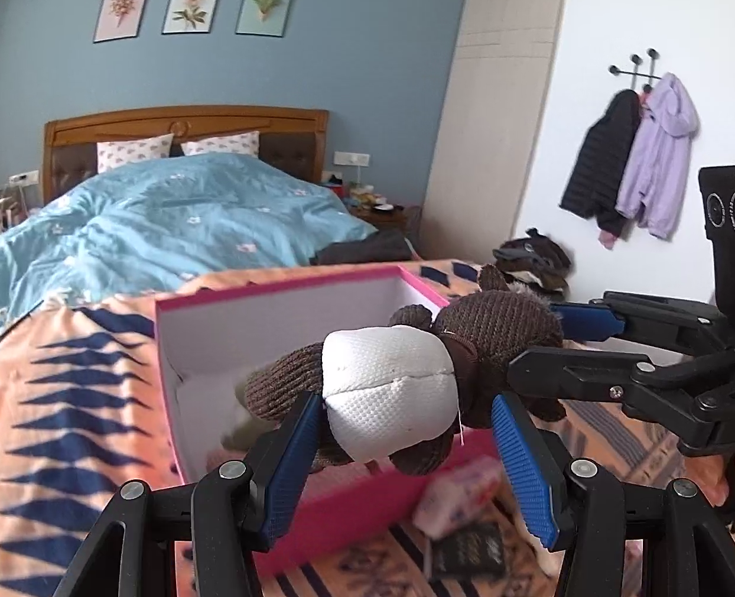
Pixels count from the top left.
Question: Compute the depth of the small black booklet near (x=466, y=550) in camera coordinates.
A) 110 centimetres
B) 241 centimetres
C) 23 centimetres
D) 50 centimetres
Answer: C

Question: Find the depth of the pink-white packet near (x=459, y=491).
A) 14 centimetres
B) 22 centimetres
Answer: B

Question: Is the open pink box near (x=283, y=315) less than 20 centimetres away from where the picture was taken?
A) Yes
B) No
Answer: B

Question: Estimate the distance from the camera to the white belly near (x=389, y=392).
A) 20 centimetres
B) 11 centimetres
Answer: B

Question: If I'm looking through this camera, how far away is the blue duvet near (x=159, y=232)?
A) 102 centimetres
B) 49 centimetres
Answer: A

Question: The point at (x=408, y=175) is how far from the camera?
A) 92 centimetres
B) 152 centimetres
C) 251 centimetres
Answer: C

